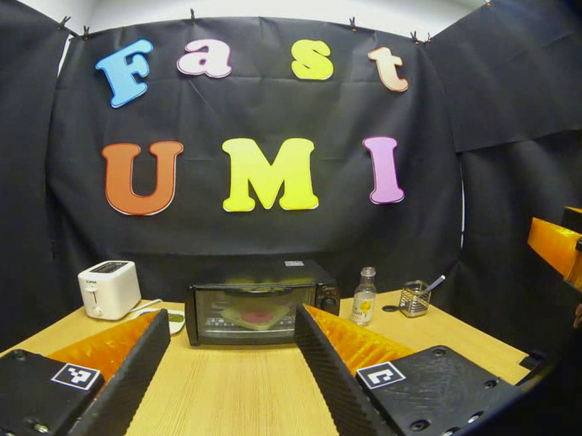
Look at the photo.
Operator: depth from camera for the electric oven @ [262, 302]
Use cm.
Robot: The electric oven @ [262, 302] sits 54.9 centimetres from the camera.
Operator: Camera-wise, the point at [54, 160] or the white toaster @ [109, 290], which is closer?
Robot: In the comparison between the point at [54, 160] and the white toaster @ [109, 290], the closer to the camera is the white toaster @ [109, 290].
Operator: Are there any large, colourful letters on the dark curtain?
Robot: Yes, there are large, colourful letters on the curtain.
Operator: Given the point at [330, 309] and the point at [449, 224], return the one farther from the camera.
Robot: Out of the point at [330, 309] and the point at [449, 224], the one further from the camera is the point at [449, 224].
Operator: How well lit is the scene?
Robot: Brightly and clearly lit.
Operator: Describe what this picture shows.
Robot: A gripper with black and orange fingers faces a wooden table holding a white toaster, a black toaster oven, a glass bottle and a small wire container, with a black curtain behind reading "Fast UMI".
